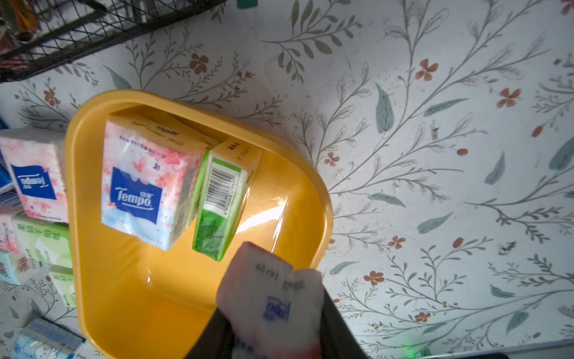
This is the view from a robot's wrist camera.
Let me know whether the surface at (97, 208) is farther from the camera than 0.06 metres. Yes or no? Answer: yes
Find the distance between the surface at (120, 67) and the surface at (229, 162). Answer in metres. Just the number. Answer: 0.134
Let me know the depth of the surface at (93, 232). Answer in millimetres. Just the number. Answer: 149
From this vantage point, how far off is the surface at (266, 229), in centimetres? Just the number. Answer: 20.2
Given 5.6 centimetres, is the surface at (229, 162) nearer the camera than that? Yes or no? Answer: no
